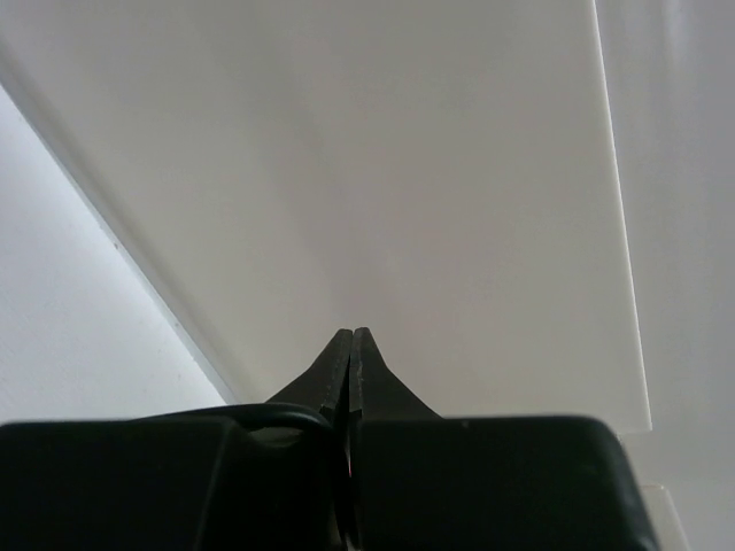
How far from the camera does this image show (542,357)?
55.4 centimetres

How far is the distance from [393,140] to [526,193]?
0.454ft

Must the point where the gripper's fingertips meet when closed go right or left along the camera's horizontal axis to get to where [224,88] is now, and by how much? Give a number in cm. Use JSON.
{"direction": "left", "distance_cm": 13.5}

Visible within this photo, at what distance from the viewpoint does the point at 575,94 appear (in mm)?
382

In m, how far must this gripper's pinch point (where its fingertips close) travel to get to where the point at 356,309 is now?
0.414

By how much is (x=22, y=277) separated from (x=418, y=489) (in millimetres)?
531

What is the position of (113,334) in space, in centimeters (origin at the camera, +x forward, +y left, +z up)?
(51.5, 29.4, -6.4)

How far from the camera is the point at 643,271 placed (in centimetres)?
47.0

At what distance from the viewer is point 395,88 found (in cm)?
40.6

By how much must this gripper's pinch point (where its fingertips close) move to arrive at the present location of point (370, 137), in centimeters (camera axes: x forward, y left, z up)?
(28.6, -0.6, 15.5)

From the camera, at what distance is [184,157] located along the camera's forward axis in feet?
1.592

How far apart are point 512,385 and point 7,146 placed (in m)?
0.628

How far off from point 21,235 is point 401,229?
1.249 feet

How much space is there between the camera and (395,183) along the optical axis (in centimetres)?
45.8

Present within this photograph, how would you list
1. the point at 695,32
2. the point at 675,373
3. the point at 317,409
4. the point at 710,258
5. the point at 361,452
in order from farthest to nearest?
1. the point at 675,373
2. the point at 710,258
3. the point at 695,32
4. the point at 317,409
5. the point at 361,452

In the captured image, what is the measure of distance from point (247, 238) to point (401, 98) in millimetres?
240

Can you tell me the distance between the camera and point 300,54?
1.323ft

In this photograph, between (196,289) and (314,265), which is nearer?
(314,265)

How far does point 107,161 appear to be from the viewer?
20.00 inches

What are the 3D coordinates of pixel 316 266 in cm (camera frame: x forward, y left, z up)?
(53.7, 6.3, 1.4)

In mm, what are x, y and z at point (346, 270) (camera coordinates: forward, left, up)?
(531, 27, 10)

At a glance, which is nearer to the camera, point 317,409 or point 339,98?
point 317,409

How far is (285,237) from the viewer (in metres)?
0.520

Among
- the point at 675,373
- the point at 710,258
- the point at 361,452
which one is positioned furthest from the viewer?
the point at 675,373

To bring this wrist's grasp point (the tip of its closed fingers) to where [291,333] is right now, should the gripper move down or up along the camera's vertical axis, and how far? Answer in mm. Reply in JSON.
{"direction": "down", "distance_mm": 54}

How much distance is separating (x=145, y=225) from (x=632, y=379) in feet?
2.042

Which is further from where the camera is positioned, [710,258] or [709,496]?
[709,496]
